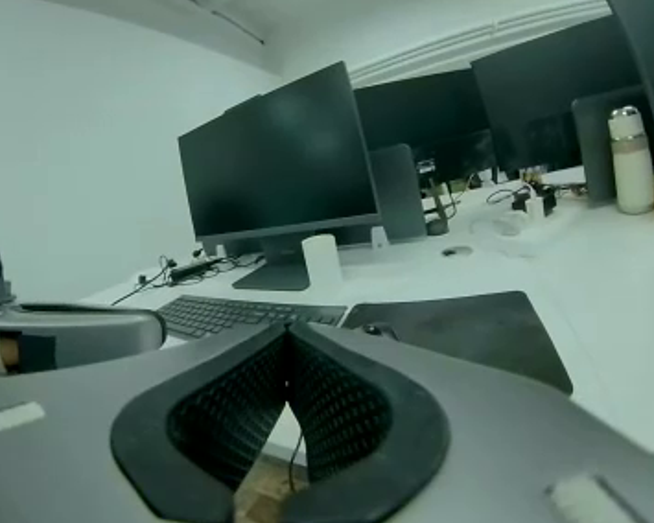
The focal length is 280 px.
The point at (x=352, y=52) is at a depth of 8.9 ft.
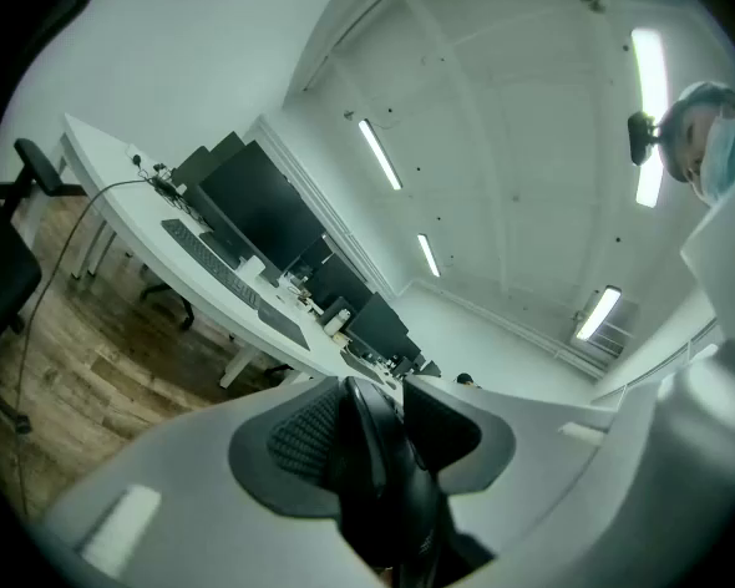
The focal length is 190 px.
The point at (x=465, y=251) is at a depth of 11.5 ft.
